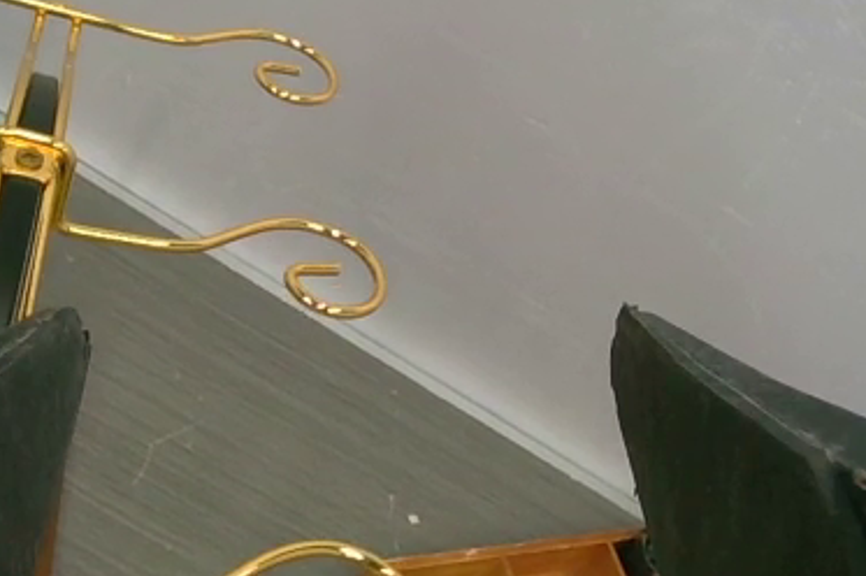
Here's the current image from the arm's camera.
| depth at the rack located at <26, 161> | 259 mm |
| the rack located at <26, 161> L/R | Left |
